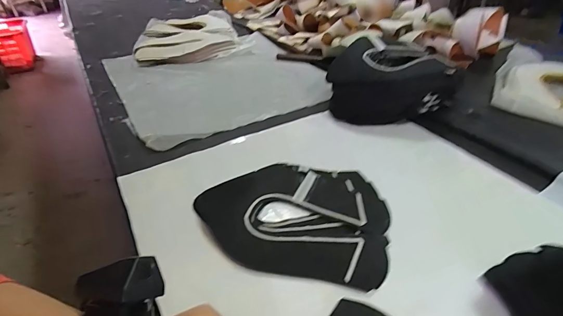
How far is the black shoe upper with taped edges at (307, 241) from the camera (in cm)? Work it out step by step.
Endpoints: (193, 205), (388, 241)
True span ≈ 26.5 cm
Apparent span = √((388 - 193)² + (241 - 205)²) = 198 px
Focal length ≈ 340 px
Depth = focal length × true span / apparent span = 340 × 26.5 / 198 = 45.5 cm
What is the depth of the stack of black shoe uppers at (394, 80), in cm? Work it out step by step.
Endpoints: (325, 79), (462, 79)
True span ≈ 26.9 cm
Apparent span = 462 - 325 = 137 px
Depth = focal length × true span / apparent span = 340 × 26.9 / 137 = 66.8 cm
